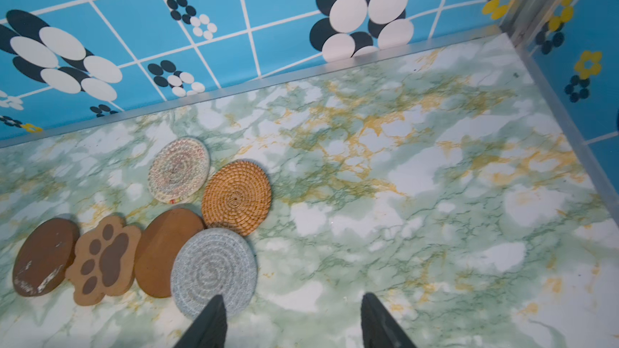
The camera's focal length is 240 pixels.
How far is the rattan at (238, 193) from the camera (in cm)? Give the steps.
Physical size ≈ 9.3 cm
Edges: (229, 228), (247, 161)
Size in pixels = √((247 - 229)² + (228 - 161)²) = 69 px
Distance from the camera = focal length · physical size / size in pixels = 240 · 9.3 / 69 = 32.3 cm
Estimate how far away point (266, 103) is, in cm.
39.7
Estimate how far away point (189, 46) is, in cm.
39.9
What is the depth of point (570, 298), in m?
0.23
